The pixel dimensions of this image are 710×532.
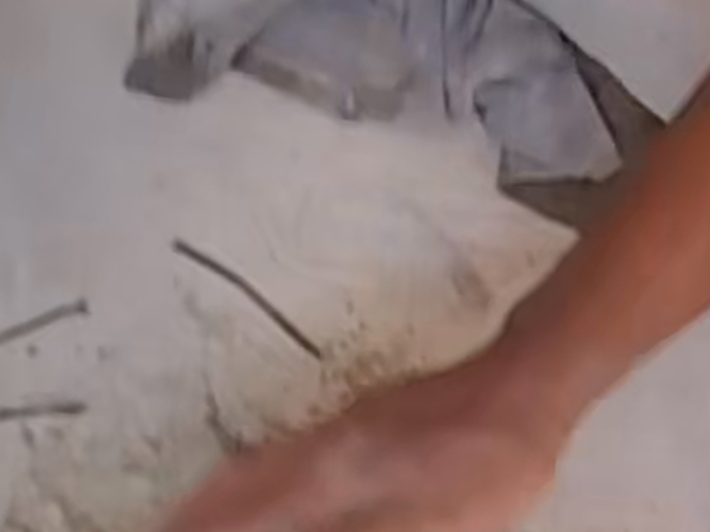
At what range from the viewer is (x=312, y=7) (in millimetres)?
715

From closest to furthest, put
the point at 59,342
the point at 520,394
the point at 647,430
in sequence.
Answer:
the point at 520,394 → the point at 647,430 → the point at 59,342

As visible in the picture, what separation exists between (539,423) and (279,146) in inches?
11.11

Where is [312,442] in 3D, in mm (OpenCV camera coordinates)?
(-16, 70, 489)

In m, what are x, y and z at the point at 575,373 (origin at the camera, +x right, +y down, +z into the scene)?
(0.085, 0.041, 0.465)

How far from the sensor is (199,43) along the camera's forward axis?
703 mm

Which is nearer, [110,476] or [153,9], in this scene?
[110,476]

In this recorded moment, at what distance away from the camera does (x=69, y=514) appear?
2.144 feet

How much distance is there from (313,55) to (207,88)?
61mm

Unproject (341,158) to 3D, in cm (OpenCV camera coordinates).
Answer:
(-0.6, -5.8, 68.8)

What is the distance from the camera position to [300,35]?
709 millimetres

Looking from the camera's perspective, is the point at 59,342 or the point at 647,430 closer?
the point at 647,430

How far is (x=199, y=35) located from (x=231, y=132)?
5.8cm

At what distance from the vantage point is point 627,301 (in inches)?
18.21

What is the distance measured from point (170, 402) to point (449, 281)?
0.525 ft

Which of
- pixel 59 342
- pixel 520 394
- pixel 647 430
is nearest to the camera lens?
pixel 520 394

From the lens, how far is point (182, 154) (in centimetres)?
69.5

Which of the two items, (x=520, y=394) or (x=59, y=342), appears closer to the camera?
(x=520, y=394)

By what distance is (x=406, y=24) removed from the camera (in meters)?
0.706

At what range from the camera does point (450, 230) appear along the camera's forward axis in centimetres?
67.1

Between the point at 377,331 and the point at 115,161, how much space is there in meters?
0.170

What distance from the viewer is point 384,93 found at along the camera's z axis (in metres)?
0.690

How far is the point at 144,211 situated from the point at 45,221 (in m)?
0.052
